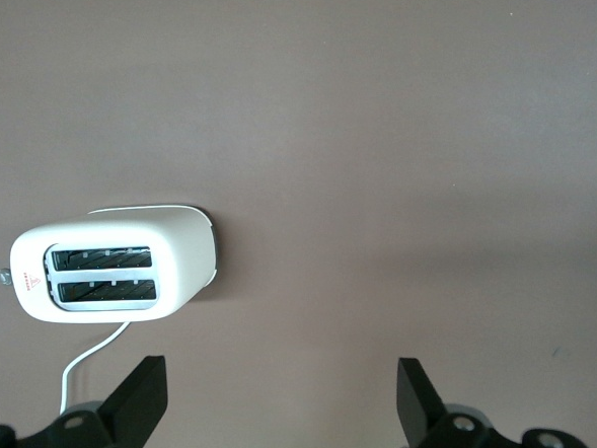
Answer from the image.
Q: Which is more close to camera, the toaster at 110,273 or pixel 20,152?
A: the toaster at 110,273
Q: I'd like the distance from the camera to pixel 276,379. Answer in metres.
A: 0.655 m
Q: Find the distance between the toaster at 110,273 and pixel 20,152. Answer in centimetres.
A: 30.1 cm
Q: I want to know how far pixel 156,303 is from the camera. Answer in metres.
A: 0.483 m
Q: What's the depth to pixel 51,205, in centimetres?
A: 63.9 cm
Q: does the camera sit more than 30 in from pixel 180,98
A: nope
